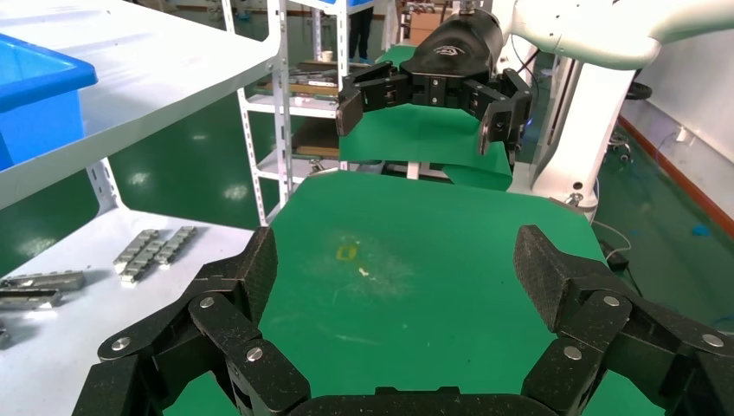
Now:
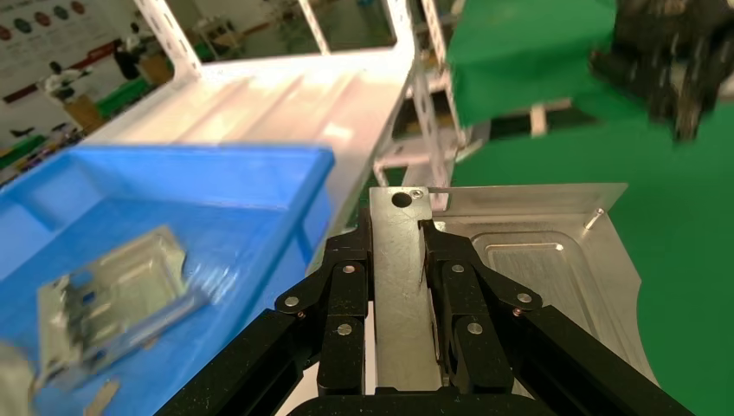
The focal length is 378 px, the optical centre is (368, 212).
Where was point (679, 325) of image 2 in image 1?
[406, 364]
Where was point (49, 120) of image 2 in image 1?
out of view
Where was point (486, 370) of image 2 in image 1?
on the gripper
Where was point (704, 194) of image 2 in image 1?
[470, 259]
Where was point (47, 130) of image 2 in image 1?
out of view
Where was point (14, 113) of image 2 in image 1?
out of view
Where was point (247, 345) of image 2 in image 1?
on the gripper
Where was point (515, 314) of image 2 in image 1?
on the gripper
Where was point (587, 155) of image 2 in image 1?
[399, 207]
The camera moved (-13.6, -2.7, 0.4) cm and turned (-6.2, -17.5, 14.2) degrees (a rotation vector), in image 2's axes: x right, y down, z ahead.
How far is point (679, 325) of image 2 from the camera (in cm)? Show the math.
Match in image 1: (406, 364)
Lens distortion: small
Without the rotation = (406, 364) rotated by (6.2, 17.5, -14.2) degrees = (560, 301)
Disparity in x = 560 - 679 = -119 px
Pixels from centre = 560 - 368 = 192 px
Depth = (focal length × move right - pixels from centre × move ahead) / disparity = (378 × (-13.6) - 192 × 0.4) / (-119) = (-5140.8 - 76.8) / (-119) = -5217.6 / (-119) = 43.8 cm
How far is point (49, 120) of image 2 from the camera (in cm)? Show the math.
Match in image 1: out of view, so can't triangulate
Estimated depth ≈ 341.1 cm
